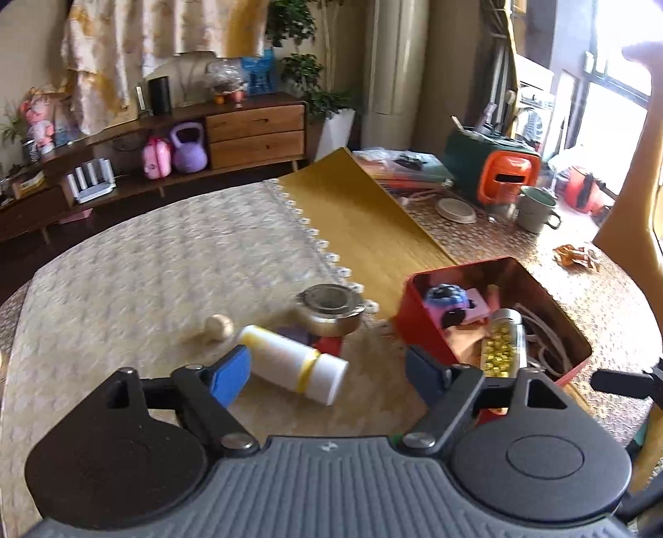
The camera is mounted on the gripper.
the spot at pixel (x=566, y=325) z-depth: 0.29m.
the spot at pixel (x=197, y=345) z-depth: 0.32m.
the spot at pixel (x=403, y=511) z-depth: 0.04m.
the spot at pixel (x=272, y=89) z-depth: 1.57m.
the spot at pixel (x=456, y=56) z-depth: 1.27m.
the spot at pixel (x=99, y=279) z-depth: 0.39m.
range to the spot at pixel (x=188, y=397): 0.08m.
